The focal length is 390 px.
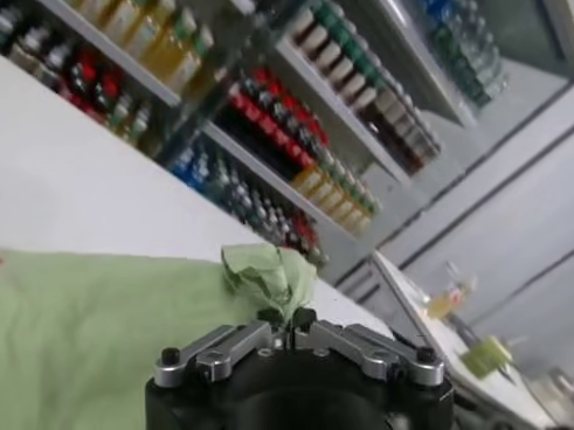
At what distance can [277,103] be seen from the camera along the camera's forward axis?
134.6cm

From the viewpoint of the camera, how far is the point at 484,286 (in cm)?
333.9

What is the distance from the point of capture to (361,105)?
1.436 m

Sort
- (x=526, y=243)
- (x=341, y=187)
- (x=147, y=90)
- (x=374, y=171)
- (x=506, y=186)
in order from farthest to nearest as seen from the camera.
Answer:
(x=526, y=243) > (x=506, y=186) > (x=374, y=171) > (x=341, y=187) > (x=147, y=90)

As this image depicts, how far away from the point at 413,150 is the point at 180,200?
1.284 m

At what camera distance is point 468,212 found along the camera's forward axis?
2.811 m

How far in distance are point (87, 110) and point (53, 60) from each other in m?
0.157

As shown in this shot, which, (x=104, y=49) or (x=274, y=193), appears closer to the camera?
(x=104, y=49)

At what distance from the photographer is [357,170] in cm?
197.4

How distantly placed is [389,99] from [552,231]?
8.117 feet

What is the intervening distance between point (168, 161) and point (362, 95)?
732 millimetres

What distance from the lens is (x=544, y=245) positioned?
3.237 metres

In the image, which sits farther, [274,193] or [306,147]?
[274,193]

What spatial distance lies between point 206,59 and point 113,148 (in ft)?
2.671

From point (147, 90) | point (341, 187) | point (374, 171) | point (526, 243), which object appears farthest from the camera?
point (526, 243)

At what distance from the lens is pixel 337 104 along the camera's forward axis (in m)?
1.378

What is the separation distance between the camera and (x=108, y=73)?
47.04 inches

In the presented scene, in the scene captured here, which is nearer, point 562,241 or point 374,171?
point 374,171

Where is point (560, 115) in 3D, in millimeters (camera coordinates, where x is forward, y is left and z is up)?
(2560, -1733, 633)

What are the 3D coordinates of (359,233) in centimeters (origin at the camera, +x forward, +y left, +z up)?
(174.0, -31.8, -8.1)

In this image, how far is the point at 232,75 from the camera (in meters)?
1.117

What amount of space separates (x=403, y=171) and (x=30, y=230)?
1551mm

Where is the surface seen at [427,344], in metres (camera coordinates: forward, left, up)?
(1.263, -0.450, -0.416)
